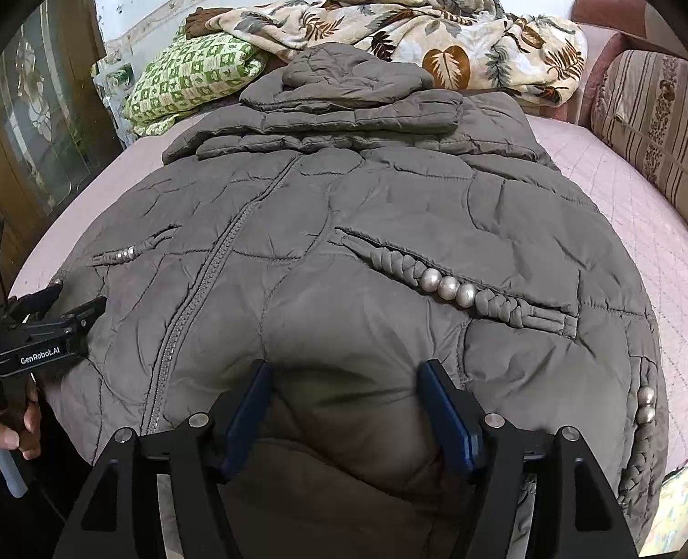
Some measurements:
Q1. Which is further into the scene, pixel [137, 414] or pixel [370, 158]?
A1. Pixel [370, 158]

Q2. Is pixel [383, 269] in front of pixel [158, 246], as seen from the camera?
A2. Yes

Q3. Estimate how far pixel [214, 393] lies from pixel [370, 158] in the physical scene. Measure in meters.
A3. About 0.208 metres

